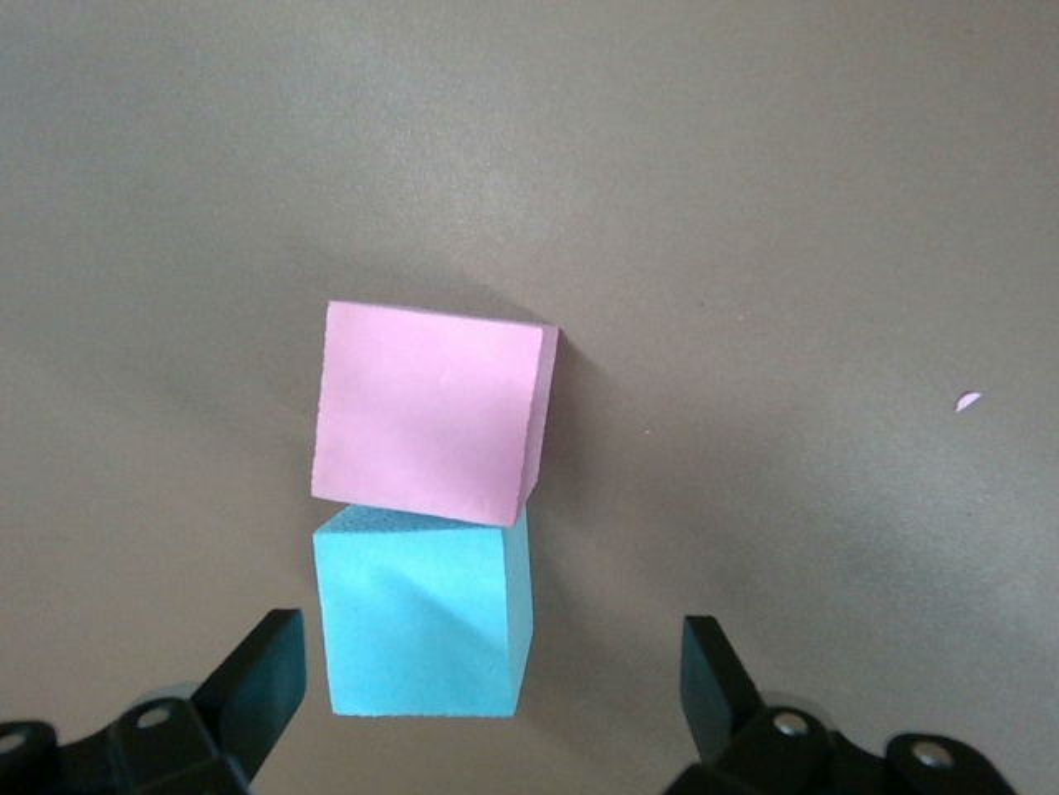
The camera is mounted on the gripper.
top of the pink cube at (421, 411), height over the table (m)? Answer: 0.059m
